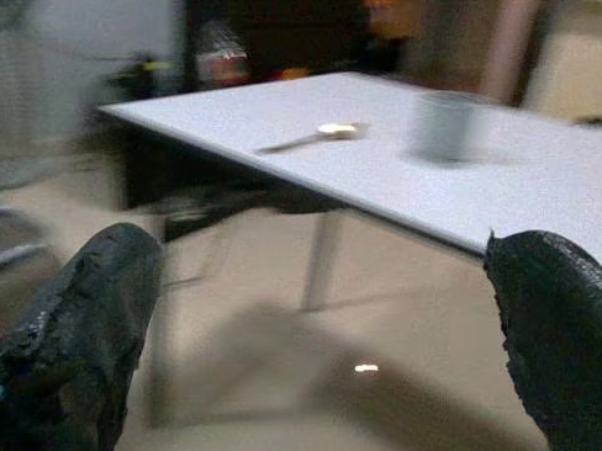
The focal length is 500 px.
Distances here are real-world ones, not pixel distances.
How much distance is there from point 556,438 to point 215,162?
576mm

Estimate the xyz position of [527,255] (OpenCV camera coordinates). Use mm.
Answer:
(39, 5, 89)

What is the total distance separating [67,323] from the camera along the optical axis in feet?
0.217

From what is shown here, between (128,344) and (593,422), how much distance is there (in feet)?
0.228

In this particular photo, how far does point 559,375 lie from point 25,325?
0.076 metres

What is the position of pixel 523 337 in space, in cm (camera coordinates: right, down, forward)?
(3.8, 1.9, 8.8)

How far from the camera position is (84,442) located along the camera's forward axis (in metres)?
0.069

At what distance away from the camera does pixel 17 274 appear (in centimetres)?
82.7

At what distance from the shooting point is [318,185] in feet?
1.825

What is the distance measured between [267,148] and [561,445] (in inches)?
23.23

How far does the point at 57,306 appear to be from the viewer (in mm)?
67

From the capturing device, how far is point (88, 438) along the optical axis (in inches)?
2.75

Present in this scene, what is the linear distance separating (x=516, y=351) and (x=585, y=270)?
2.1cm

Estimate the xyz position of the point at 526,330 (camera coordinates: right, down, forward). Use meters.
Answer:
(0.038, 0.018, 0.087)

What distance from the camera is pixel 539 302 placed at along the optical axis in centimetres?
8.3

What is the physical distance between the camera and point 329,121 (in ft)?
2.585

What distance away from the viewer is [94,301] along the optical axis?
0.072m

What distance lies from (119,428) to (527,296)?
7.1cm
